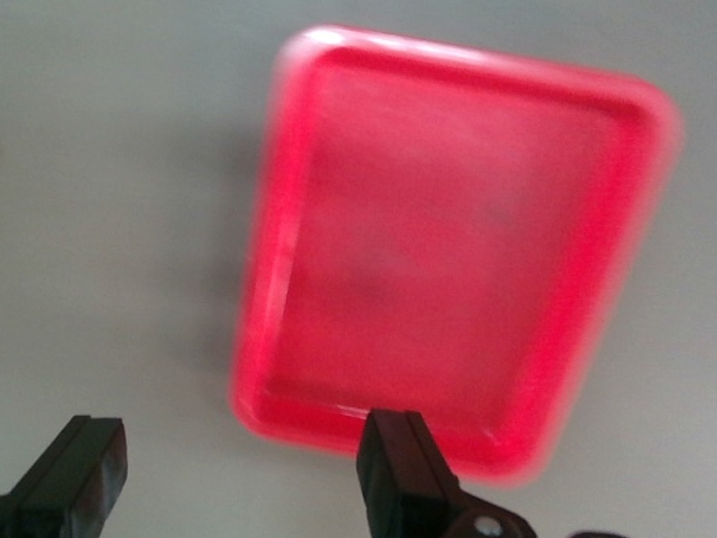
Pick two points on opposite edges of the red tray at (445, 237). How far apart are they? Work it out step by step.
True size ≈ 29.2 cm
Edges: (255, 226), (619, 289)
Size in the image = √((619 − 255)² + (289 − 226)²) = 369 px
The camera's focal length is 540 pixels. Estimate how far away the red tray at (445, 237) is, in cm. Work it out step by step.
Depth = focal length × true size / size in the image = 540 × 29.2 / 369 = 42.7 cm
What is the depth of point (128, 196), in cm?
44.0
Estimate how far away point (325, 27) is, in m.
0.36
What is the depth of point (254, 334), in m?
0.44
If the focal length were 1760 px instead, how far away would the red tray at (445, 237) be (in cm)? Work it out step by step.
Depth = focal length × true size / size in the image = 1760 × 29.2 / 369 = 139.3 cm
